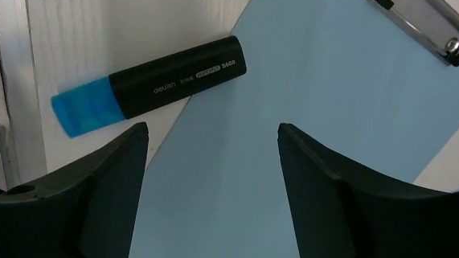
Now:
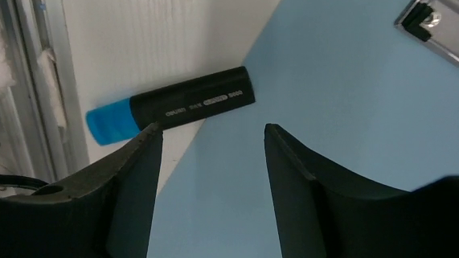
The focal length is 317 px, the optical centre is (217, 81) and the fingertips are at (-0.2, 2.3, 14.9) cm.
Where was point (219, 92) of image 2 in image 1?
[212, 63]
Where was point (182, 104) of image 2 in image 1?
[172, 78]
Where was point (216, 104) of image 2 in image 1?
[209, 75]
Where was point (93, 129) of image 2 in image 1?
[62, 117]
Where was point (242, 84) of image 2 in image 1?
[235, 54]
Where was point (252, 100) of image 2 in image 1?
[244, 71]
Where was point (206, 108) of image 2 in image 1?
[197, 81]
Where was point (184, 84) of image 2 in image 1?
[174, 57]
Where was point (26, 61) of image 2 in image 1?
out of view
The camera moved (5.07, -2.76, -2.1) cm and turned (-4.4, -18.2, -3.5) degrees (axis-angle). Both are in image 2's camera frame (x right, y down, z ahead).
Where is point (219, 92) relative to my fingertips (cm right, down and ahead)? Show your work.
Match in image 1: (212, 63)
Lens distortion: small
Corrected for the turn = (212, 63) rotated by (4.4, 18.2, 3.5) degrees = (318, 40)
Shift in x = 318 - 219 = 99 px
Pixels from centre = 318 - 217 = 101 px
Depth = (focal length * move right - pixels from centre * move ahead) / shift = (317 * 5.07 - 101 * (-2.1)) / 99 = (1607.19 - (-212.1)) / 99 = 1819.29 / 99 = 18.4 cm
Right of the camera = (x - centre x) * depth / focal length = (219 - 217) * 18.4 / 317 = 0.1 cm
Down from the camera = (y - centre y) * depth / focal length = (92 - 81) * 18.4 / 317 = 0.6 cm
Offset = (right, down, depth) - fingertips = (0.1, 0.6, 18.4) - (-0.2, 2.3, 14.9) = (0.3, -1.7, 3.5) cm
Is that point where the fingertips would close? no
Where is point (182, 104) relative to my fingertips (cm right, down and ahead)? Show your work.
Match in image 1: (172, 78)
Lens distortion: small
Corrected for the turn = (172, 78) rotated by (4.4, 18.2, 3.5) degrees = (275, 54)
Shift in x = 275 - 182 = 93 px
Pixels from centre = 275 - 217 = 58 px
Depth = (focal length * move right - pixels from centre * move ahead) / shift = (317 * 5.07 - 58 * (-2.1)) / 93 = (1607.19 - (-121.8)) / 93 = 1728.99 / 93 = 18.6 cm
Right of the camera = (x - centre x) * depth / focal length = (182 - 217) * 18.6 / 317 = -2.1 cm
Down from the camera = (y - centre y) * depth / focal length = (104 - 81) * 18.6 / 317 = 1.3 cm
Offset = (right, down, depth) - fingertips = (-2.1, 1.3, 18.6) - (-0.2, 2.3, 14.9) = (-1.9, -1.0, 3.7) cm
Is that point where the fingertips would close? no
